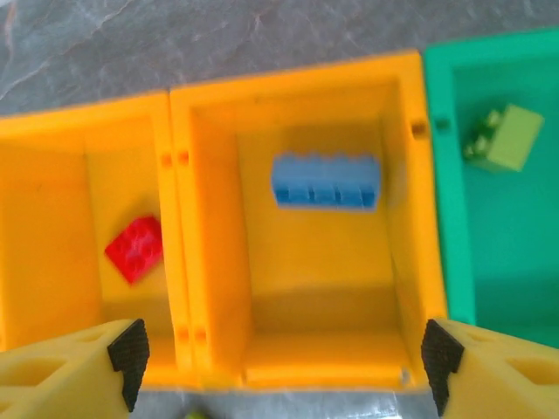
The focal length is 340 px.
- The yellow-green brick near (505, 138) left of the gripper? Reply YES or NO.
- NO
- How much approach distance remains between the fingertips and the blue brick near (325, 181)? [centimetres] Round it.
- 11 cm
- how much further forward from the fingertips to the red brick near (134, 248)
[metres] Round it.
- 0.13 m
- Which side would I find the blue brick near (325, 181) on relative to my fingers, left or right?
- Right
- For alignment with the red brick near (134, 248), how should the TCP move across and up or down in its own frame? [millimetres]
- Left: 103 mm; down: 56 mm
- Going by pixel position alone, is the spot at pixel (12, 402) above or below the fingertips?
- Below
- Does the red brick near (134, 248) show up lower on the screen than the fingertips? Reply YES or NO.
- NO
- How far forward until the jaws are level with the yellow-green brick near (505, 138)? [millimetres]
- 113 mm
